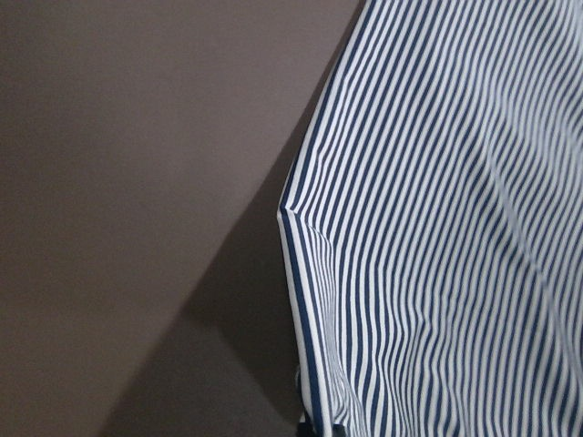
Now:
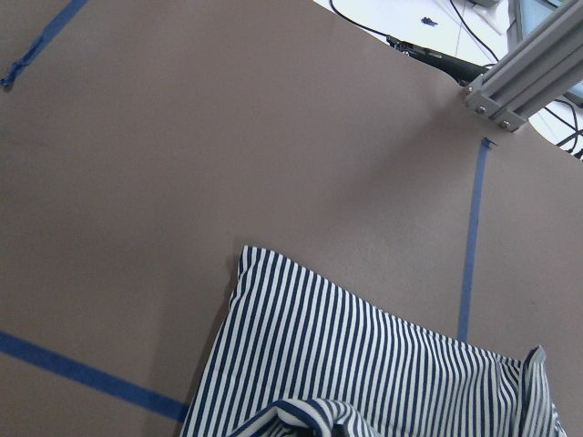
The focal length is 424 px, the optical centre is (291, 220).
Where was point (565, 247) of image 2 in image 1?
out of view
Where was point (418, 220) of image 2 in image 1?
out of view
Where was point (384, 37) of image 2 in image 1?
out of view
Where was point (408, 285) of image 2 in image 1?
out of view
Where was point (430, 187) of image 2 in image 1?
out of view
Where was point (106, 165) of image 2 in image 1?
out of view
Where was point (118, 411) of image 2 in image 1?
out of view
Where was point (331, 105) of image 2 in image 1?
out of view
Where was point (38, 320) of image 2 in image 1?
out of view
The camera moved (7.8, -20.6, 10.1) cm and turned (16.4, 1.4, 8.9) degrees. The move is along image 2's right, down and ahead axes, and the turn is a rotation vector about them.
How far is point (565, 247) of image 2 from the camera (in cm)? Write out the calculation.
In image 1: out of view, so can't triangulate
Depth: about 44.1 cm
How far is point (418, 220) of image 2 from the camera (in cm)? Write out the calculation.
In image 1: out of view, so can't triangulate
Depth: about 38.5 cm
